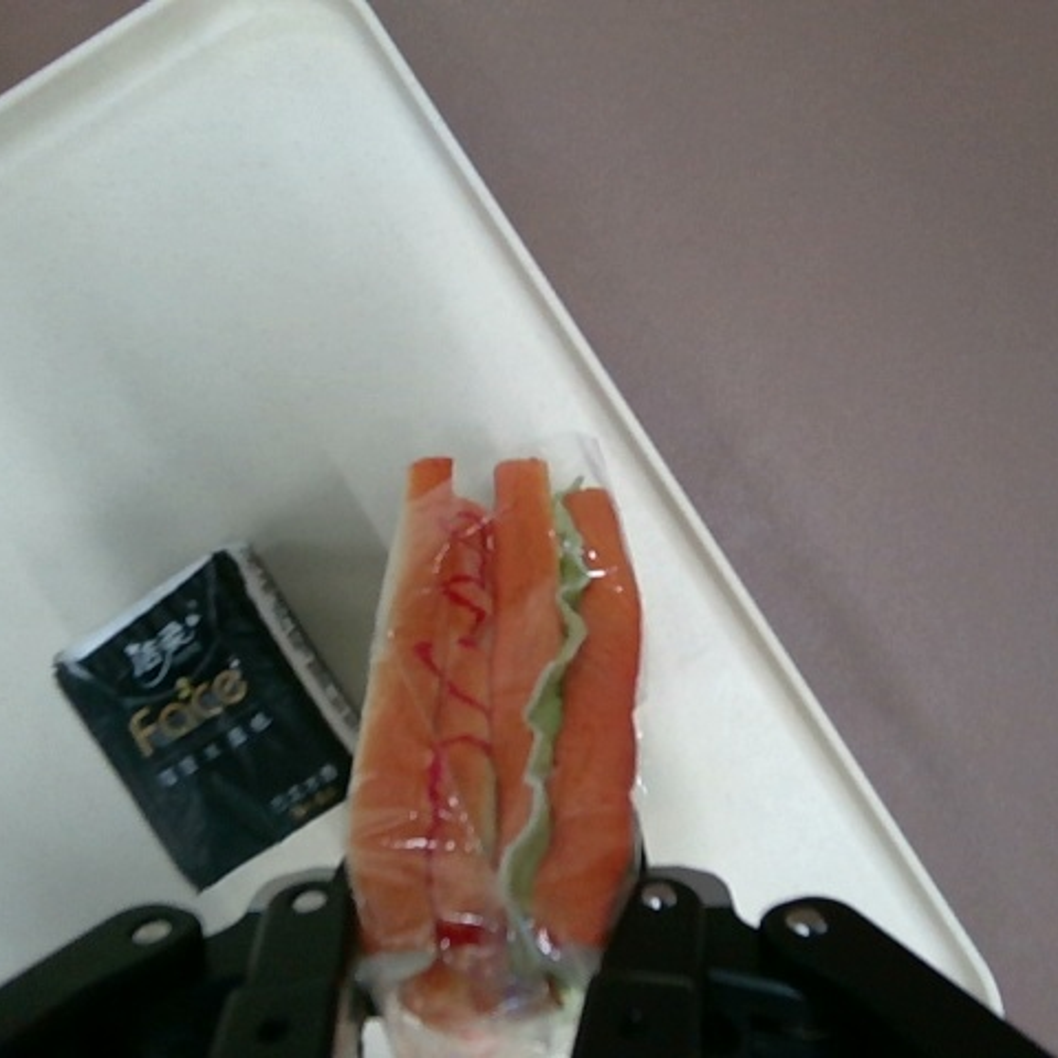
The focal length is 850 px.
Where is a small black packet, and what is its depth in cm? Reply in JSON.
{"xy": [206, 693], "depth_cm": 21.4}
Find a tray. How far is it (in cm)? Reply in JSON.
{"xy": [206, 281], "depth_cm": 24.3}
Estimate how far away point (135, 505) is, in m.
0.242
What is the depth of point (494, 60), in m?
0.247
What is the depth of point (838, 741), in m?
0.242
